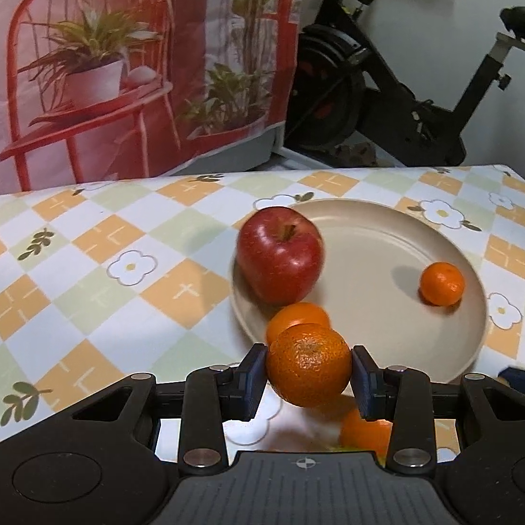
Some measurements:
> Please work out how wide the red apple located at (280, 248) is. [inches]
Probably around 2.3 in.
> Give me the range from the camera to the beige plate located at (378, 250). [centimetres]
About 31.3 cm.
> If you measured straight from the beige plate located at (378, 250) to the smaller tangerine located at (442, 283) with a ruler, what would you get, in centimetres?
The distance is about 7.1 cm.
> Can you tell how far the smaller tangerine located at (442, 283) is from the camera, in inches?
About 10.3 in from the camera.
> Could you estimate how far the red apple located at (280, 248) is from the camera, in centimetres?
About 22.6 cm from the camera.
